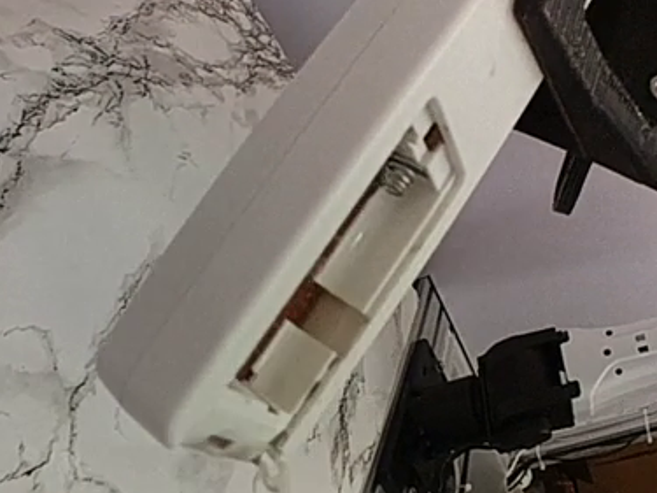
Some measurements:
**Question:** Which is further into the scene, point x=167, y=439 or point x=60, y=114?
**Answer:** Point x=60, y=114

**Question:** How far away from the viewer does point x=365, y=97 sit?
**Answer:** 7.6 centimeters

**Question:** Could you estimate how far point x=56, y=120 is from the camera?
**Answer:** 28.5 centimeters

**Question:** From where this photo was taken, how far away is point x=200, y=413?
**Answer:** 7.0 centimeters

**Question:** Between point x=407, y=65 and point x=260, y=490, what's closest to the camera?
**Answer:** Point x=407, y=65

